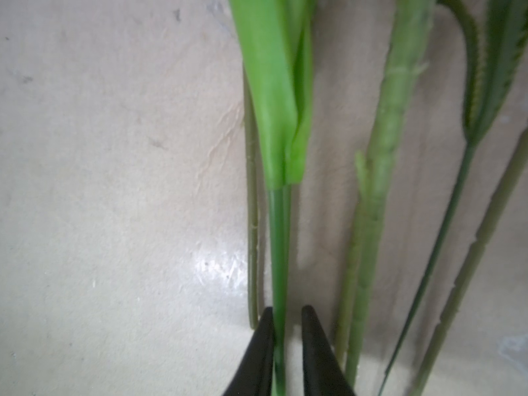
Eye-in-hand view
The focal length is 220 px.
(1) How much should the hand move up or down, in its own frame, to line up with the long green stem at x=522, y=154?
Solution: 0.064 m up
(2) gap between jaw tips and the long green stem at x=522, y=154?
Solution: roughly 0.107 m
